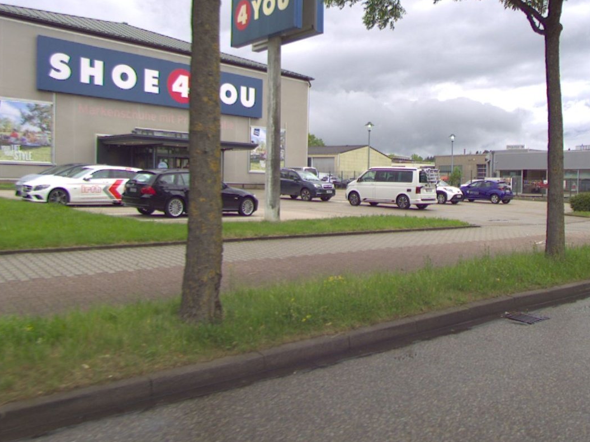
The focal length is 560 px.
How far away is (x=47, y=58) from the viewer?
3603 centimetres

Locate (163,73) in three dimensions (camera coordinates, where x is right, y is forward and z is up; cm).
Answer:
(-963, 4141, 1048)

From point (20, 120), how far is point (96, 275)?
1236 inches

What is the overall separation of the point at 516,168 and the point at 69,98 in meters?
42.2

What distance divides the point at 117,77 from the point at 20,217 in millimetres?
27164

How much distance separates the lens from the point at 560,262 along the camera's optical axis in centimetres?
916

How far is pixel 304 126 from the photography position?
51.8 meters

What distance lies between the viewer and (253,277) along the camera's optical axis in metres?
8.29

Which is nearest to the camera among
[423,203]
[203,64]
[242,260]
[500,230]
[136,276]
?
[203,64]

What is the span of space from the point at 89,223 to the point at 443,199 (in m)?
24.1

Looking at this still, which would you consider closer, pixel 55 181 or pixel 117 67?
pixel 55 181

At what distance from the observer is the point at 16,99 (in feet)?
116

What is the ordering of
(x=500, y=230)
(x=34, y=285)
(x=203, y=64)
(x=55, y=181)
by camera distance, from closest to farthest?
(x=203, y=64)
(x=34, y=285)
(x=500, y=230)
(x=55, y=181)

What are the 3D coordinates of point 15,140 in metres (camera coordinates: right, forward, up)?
(-16.97, 35.44, 4.80)

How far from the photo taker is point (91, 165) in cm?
2076

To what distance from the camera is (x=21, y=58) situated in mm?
35358

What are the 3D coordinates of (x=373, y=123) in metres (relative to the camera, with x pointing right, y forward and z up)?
(4.79, 33.12, 5.66)

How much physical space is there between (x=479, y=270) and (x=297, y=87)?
44.8 meters

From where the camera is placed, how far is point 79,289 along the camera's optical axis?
23.8ft

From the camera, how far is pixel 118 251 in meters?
10.3

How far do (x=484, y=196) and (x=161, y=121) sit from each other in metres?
23.9

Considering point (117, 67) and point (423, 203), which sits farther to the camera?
point (117, 67)
